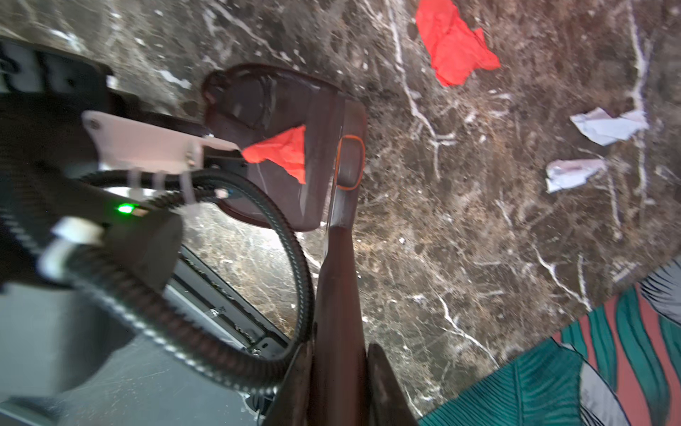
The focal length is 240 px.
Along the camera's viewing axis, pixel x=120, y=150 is 0.154 metres out.
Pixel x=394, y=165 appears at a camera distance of 0.304 metres.
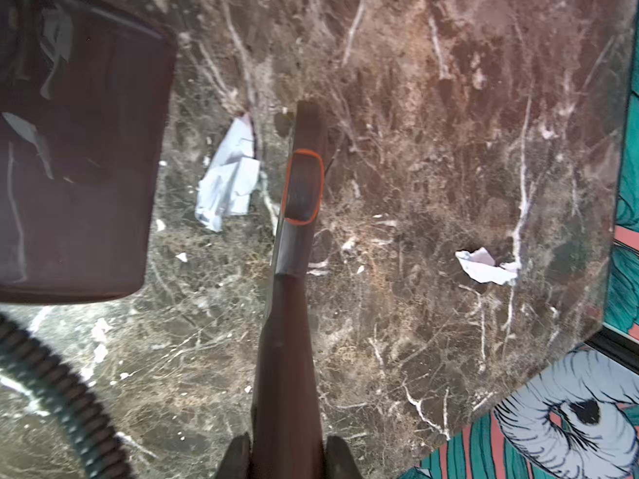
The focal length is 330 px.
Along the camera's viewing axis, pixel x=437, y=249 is 0.351 metres out.
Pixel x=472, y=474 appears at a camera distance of 0.524 metres.
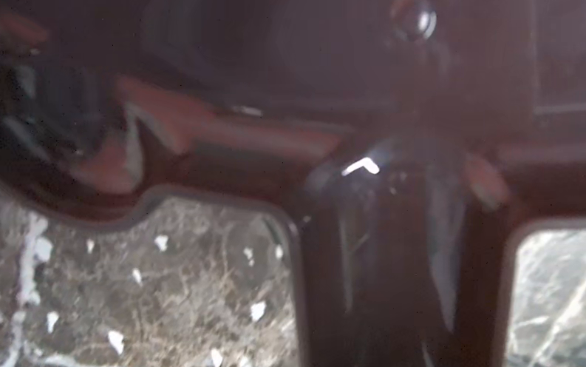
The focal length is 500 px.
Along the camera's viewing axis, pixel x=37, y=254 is 0.178 metres out.
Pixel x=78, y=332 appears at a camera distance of 0.188 metres.
